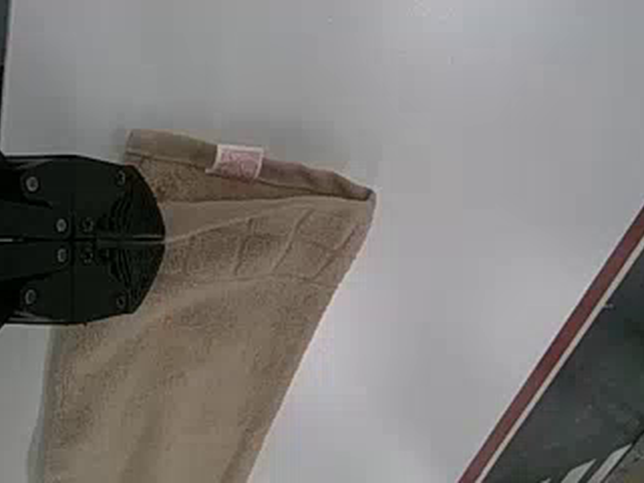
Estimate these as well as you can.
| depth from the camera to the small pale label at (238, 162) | 9.4 in. |
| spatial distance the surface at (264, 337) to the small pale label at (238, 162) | 5.2 in. |
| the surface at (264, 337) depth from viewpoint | 12.2 in. |
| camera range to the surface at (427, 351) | 17.2 in. |
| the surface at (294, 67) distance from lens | 9.0 in. |
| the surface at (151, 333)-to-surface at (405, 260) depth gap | 3.3 in. |
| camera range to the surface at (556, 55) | 12.5 in. |
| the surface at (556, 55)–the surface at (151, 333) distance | 13.3 in. |
